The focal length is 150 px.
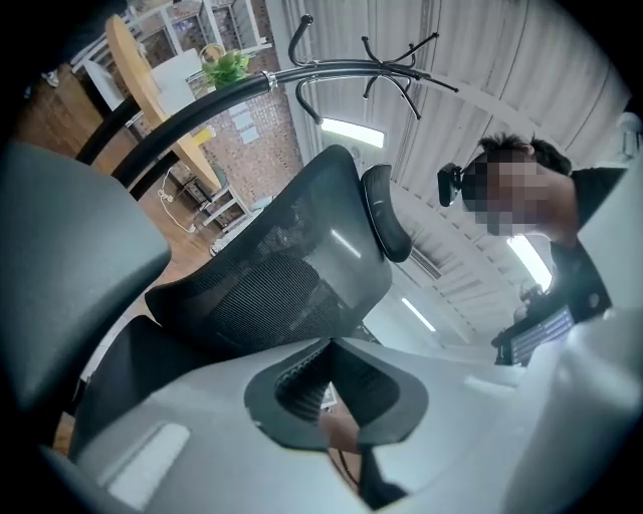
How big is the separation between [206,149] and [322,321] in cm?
278.6

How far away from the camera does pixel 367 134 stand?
135.7 centimetres

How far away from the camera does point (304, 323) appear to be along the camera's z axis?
1.071 feet

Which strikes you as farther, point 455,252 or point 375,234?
point 455,252

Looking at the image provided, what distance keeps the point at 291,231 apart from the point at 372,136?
1747 mm

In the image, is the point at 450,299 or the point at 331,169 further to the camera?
the point at 450,299

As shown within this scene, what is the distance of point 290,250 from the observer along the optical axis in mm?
276

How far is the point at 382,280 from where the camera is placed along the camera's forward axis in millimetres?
508

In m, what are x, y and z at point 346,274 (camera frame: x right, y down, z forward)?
(0.056, 0.044, 0.389)

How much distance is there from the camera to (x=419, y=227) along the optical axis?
2231 mm

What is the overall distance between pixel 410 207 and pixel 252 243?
234.2cm

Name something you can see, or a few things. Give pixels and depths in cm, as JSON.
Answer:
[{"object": "shared backrest", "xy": [281, 263], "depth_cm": 26.7}]

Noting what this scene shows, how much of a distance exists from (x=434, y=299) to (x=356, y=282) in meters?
3.228

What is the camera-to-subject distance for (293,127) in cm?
219.6

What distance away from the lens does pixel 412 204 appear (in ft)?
6.465

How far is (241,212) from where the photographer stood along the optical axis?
263.3 cm

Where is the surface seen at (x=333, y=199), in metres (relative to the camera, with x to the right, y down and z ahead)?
(0.018, -0.129, 0.318)

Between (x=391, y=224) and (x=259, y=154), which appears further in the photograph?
(x=259, y=154)
